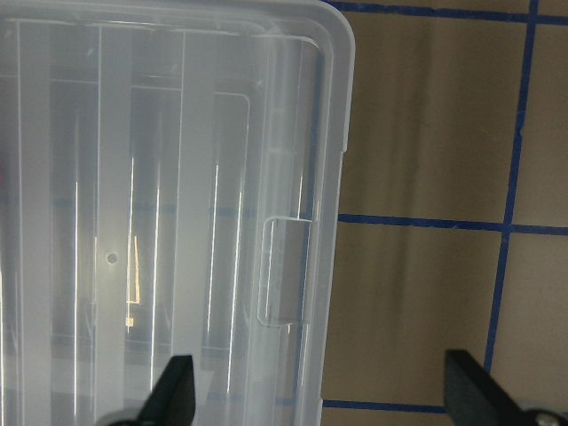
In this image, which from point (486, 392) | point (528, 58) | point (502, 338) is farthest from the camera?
point (502, 338)

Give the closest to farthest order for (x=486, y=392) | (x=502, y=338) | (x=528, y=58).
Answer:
1. (x=486, y=392)
2. (x=528, y=58)
3. (x=502, y=338)

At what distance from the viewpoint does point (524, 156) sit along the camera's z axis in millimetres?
478

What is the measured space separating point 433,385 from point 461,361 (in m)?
0.438

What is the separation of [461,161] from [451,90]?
0.271 feet

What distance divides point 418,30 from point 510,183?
20.5 centimetres

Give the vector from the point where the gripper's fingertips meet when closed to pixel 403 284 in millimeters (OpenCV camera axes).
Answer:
(130, 29, 339)

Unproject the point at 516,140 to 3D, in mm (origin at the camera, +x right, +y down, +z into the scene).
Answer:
(266, -84, 475)

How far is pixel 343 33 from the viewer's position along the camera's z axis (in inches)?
11.05

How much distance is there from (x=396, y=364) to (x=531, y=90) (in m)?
0.360

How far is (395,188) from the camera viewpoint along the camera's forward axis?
1.585 feet

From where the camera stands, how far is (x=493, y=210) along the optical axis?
487 millimetres

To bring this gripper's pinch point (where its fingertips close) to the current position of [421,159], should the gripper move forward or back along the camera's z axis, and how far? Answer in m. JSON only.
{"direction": "forward", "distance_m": 0.318}

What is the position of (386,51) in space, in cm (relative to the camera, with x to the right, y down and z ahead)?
(11.2, -18.1, 46.1)

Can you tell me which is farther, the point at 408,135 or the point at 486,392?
the point at 408,135

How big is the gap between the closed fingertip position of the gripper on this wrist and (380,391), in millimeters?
410

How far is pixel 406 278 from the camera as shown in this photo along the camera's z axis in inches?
19.61

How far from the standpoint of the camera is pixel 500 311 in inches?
19.83

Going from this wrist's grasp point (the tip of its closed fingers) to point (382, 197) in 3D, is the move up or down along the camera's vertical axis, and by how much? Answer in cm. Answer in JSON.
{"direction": "up", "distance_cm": 7.6}

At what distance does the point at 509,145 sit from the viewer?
476 mm

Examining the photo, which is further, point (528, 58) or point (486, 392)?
point (528, 58)

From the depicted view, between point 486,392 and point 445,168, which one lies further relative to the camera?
point 445,168

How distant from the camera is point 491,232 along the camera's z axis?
1.608 feet

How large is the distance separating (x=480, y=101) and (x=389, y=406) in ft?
1.270

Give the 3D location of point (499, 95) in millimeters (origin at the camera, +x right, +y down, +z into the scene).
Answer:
(242, -134, 468)

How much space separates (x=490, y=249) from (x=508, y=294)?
6.1 cm

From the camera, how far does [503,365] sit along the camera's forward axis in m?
0.514
